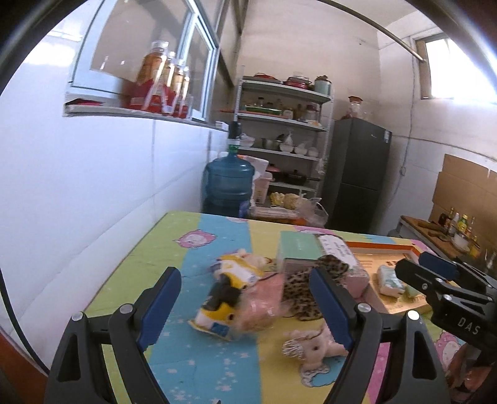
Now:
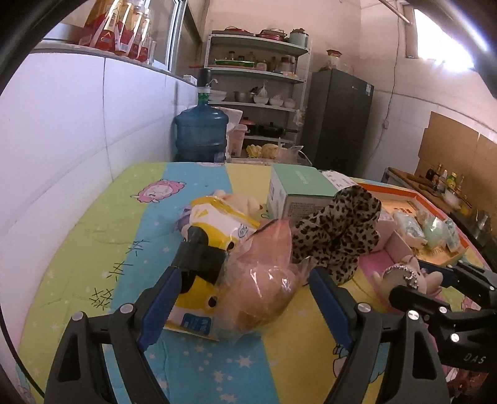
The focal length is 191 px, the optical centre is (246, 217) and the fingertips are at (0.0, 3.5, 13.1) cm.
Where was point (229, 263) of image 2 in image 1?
[242, 296]
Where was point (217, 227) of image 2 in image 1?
[237, 276]
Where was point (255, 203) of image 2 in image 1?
[263, 261]
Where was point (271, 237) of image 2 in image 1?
[270, 284]
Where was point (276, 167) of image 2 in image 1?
[283, 233]
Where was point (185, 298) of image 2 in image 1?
[215, 313]
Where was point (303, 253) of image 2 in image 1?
[293, 296]
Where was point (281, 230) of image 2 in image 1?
[277, 280]
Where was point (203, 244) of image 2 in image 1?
[228, 285]
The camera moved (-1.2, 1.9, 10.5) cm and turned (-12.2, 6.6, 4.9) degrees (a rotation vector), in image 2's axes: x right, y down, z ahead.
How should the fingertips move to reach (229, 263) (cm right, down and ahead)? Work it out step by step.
Match in image 1: (242, 296)
Lens distortion: too large to triangulate
Depth by eye: about 11.8 cm
Right of the camera = (x - centre x) * depth / focal length = (229 - 246) * 11.8 / 191 = -1.1 cm
Down from the camera = (y - centre y) * depth / focal length = (263 - 217) * 11.8 / 191 = 2.8 cm
Offset = (right, down, depth) - fingertips = (-1.1, 2.8, 11.8) - (0.0, 3.5, 13.1) = (-1.1, -0.7, -1.3) cm
Between the fingers? yes
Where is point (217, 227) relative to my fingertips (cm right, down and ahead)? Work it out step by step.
Match in image 1: (237, 276)
Lens distortion: small
Corrected for the turn = (237, 276) rotated by (12.2, -6.6, -4.9) degrees = (219, 235)
Disparity in y = 235 - 227 = 8 px, too small to triangulate
Depth by eye: about 13.2 cm
Right of the camera = (x - centre x) * depth / focal length = (217 - 246) * 13.2 / 191 = -2.0 cm
Down from the camera = (y - centre y) * depth / focal length = (227 - 217) * 13.2 / 191 = 0.7 cm
Offset = (right, down, depth) - fingertips = (-2.0, 0.7, 13.2) - (0.0, 3.5, 13.1) = (-2.0, -2.8, 0.1) cm
Between the fingers? no
